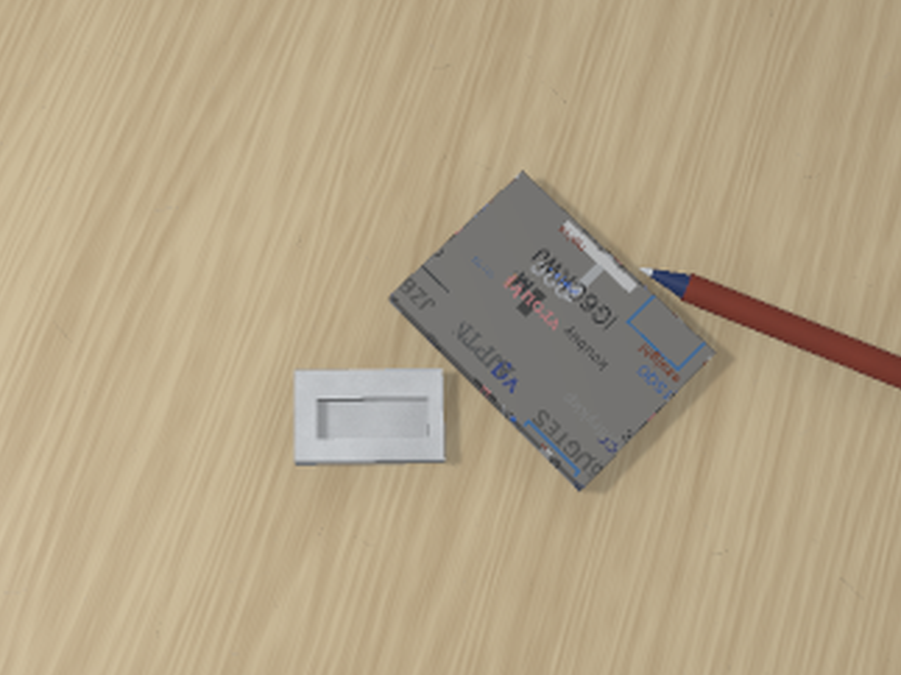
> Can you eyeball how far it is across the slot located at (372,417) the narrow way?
1.8 cm
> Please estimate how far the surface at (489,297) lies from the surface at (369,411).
7.6 cm
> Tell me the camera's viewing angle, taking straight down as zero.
14°
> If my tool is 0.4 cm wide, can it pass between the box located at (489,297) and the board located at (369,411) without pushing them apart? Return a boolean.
True
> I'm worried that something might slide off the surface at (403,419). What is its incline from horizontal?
0°
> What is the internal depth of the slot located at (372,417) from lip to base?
0.7 cm
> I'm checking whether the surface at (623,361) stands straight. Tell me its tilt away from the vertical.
90°
